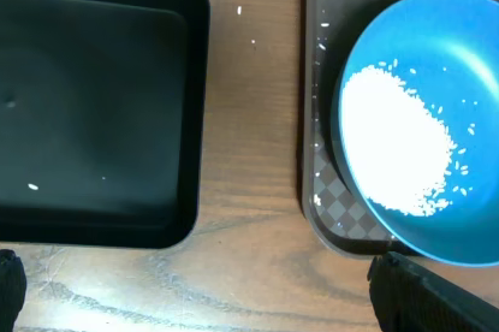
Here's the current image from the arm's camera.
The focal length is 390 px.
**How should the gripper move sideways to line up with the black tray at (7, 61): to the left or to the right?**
left

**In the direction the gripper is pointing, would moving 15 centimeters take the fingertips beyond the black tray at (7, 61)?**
no

